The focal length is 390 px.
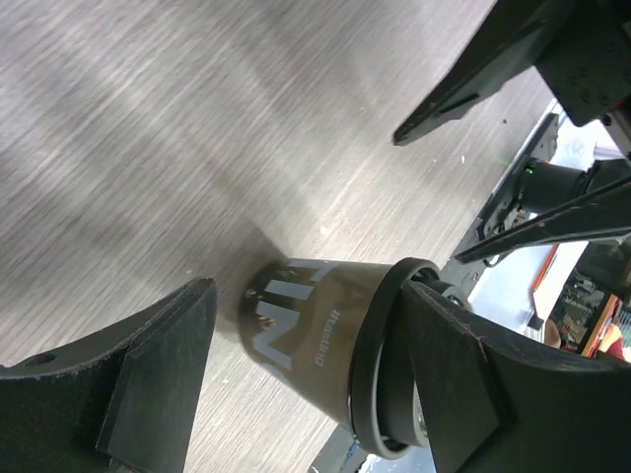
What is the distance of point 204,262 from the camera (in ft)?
0.66

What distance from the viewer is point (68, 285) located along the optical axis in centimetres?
15.8

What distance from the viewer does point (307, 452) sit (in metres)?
0.34

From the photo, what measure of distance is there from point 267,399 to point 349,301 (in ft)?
0.51

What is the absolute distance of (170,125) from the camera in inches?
6.52

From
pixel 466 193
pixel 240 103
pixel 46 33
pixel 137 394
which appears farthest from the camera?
pixel 466 193

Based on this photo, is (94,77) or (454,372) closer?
(454,372)

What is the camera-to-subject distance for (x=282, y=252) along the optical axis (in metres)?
0.24

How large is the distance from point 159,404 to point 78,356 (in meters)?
0.03

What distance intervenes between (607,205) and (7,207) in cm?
21.2

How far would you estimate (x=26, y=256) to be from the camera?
14.4 centimetres

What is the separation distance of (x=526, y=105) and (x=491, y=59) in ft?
1.12

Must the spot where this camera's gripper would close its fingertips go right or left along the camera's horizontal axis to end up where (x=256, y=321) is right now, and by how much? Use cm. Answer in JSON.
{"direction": "left", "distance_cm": 2.8}

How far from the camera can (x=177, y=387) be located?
0.11 m

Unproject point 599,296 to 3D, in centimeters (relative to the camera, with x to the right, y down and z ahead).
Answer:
(224.2, 45.5, 302.7)

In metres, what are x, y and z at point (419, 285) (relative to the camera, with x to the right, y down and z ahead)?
(0.036, 0.016, 0.134)

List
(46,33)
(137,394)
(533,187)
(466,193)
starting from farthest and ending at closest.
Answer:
(533,187)
(466,193)
(46,33)
(137,394)

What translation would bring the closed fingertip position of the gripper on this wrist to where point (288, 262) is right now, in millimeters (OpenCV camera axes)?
(-13, -4, 79)

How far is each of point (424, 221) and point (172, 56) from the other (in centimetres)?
25.9

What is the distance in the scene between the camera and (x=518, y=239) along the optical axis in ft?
0.52

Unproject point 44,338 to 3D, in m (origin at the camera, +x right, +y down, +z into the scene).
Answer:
(-0.112, 0.041, 0.158)

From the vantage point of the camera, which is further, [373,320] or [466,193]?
[466,193]

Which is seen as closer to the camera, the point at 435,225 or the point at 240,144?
the point at 240,144

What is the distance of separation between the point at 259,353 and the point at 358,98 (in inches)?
6.39

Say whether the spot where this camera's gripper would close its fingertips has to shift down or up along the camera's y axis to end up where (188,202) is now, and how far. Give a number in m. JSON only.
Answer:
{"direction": "up", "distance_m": 0.035}

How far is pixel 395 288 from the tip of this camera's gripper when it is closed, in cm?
3.6

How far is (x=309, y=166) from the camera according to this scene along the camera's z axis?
0.23m
